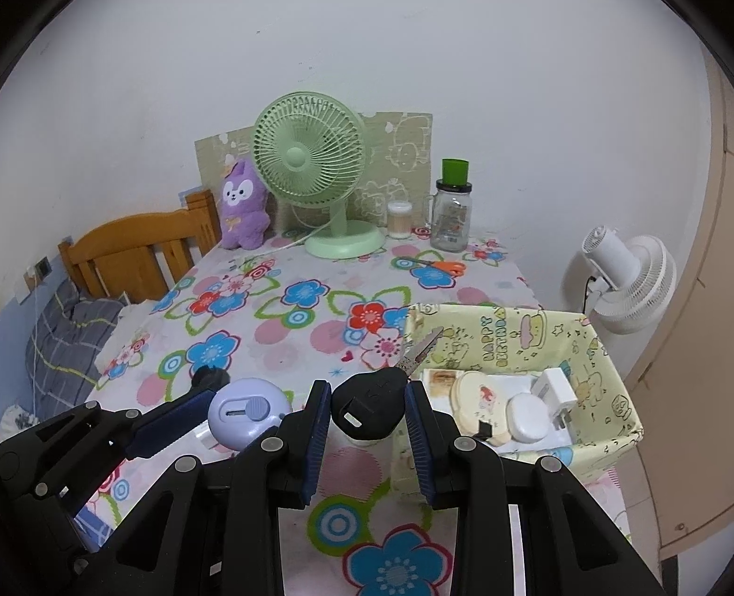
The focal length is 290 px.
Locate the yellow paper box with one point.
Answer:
[618,371]

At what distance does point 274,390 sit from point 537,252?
78.6 cm

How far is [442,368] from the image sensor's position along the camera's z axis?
293 mm

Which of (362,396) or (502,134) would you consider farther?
(502,134)

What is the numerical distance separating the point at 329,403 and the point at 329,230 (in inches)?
22.17

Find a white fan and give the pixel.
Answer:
(627, 277)

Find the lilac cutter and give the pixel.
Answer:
(248, 413)

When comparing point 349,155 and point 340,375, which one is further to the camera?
point 349,155

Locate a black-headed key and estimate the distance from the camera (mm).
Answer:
(370, 408), 112 mm

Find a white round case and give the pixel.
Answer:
(527, 415)

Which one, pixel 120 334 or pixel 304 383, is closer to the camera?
pixel 304 383

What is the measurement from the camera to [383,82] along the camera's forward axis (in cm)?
50.8

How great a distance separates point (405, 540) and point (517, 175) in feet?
2.408

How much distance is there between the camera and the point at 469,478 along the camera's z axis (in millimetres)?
62

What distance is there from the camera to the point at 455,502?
0.062m

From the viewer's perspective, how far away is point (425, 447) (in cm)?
7.7

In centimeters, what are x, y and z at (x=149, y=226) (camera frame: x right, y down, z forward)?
(-66.9, -23.5, 68.6)

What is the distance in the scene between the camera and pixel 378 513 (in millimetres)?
192

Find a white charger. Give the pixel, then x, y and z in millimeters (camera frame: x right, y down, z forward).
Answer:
[555,390], at (187, 88, 231)

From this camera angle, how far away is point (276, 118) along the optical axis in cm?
39.3

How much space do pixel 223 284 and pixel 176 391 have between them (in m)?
0.257

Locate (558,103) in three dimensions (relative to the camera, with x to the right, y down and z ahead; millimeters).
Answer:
(458, -482, 462)

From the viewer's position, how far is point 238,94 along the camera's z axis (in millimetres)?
522
